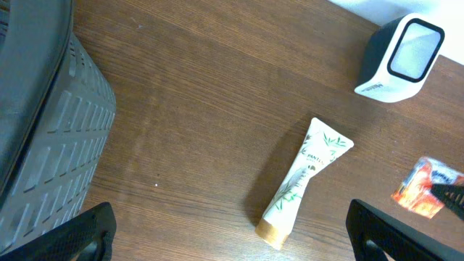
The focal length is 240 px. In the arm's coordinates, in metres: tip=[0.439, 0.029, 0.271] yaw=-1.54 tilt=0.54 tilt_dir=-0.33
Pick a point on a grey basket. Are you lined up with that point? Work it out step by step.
Grey basket: at (46, 192)
Spot straight below the gripper: (194, 160)
Gap right in the picture: about -0.113 m
Gap up in the picture: about -0.007 m
Picture right, in the arm's axes = (cos(yaw), sin(yaw)) = (cos(-1.54), sin(-1.54)) = (0.031, -1.000)
Picture up, in the arm's axes = (-sin(yaw), cos(yaw)) = (1.000, 0.031)
Move = gap right * picture right + gap up * picture up = -0.113 * (0.031, -1.000) + (-0.007) * (1.000, 0.031) = (-0.011, 0.113) m
New position = tip + move = (0.439, 0.029) + (-0.011, 0.113) = (0.428, 0.142) m
Distance to move = sqrt((-0.011)^2 + 0.113^2) = 0.114 m
Lined up (within 0.02 m)? 0.114 >= 0.02, so no
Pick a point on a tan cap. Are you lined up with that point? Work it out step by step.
Tan cap: at (274, 238)
Spot straight below the gripper: (194, 160)
Gap right in the picture: about 0.118 m
Gap up in the picture: about -0.114 m
Picture right, in the arm's axes = (cos(yaw), sin(yaw)) = (cos(-1.54), sin(-1.54)) = (0.031, -1.000)
Picture up, in the arm's axes = (-sin(yaw), cos(yaw)) = (1.000, 0.031)
Move = gap right * picture right + gap up * picture up = 0.118 * (0.031, -1.000) + (-0.114) * (1.000, 0.031) = (-0.110, -0.122) m
New position = tip + move = (0.439, 0.029) + (-0.110, -0.122) = (0.329, -0.093) m
Distance to move = sqrt((-0.110)^2 + (-0.122)^2) = 0.164 m
Lined up (within 0.02 m)? 0.164 >= 0.02, so no
